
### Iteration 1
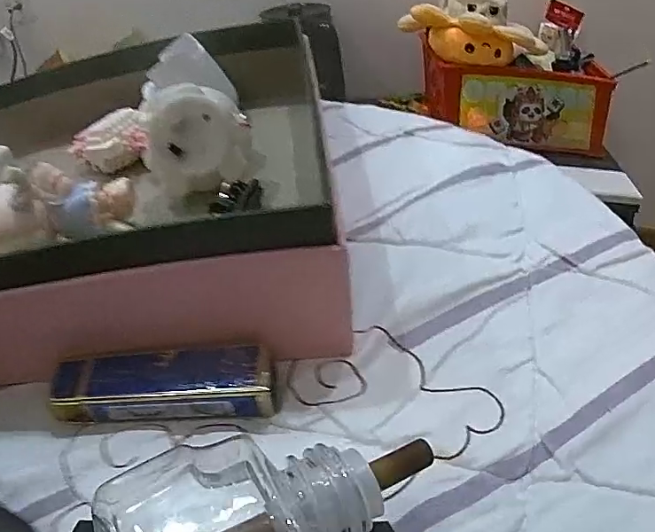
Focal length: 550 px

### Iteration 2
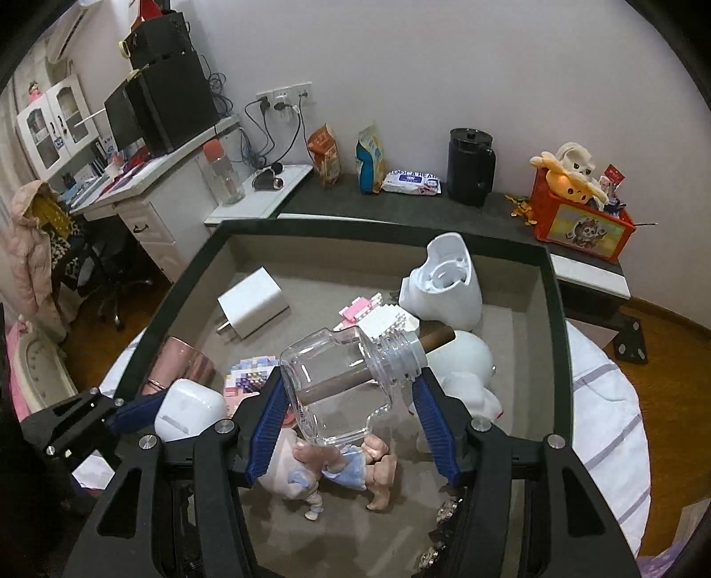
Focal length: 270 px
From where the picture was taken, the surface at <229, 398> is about 0.161 metres away.
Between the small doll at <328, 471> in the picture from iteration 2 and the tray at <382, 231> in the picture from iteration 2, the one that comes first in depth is the small doll.
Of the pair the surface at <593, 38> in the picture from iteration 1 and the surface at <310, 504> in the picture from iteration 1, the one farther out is the surface at <593, 38> in the picture from iteration 1.
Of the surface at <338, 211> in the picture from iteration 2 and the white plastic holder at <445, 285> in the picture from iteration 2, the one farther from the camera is the surface at <338, 211> in the picture from iteration 2.
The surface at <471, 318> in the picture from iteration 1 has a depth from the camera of 0.197 metres.
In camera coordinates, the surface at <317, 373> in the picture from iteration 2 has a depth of 0.111 metres.
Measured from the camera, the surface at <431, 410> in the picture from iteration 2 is 0.091 metres away.
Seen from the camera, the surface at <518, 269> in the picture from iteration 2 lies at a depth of 0.177 metres.
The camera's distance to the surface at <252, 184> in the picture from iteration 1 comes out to 0.249 metres.
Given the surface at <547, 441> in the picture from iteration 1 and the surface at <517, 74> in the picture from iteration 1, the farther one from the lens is the surface at <517, 74> in the picture from iteration 1.
